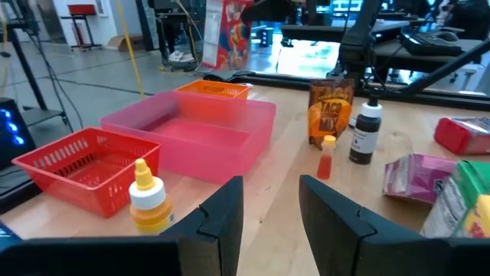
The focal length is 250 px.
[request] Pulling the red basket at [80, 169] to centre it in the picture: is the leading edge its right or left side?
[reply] right
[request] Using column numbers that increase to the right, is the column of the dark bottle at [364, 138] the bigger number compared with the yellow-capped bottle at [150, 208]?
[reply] yes
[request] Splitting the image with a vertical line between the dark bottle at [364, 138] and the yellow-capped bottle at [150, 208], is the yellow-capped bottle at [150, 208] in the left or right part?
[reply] left
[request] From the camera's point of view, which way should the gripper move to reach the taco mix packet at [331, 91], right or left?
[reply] right
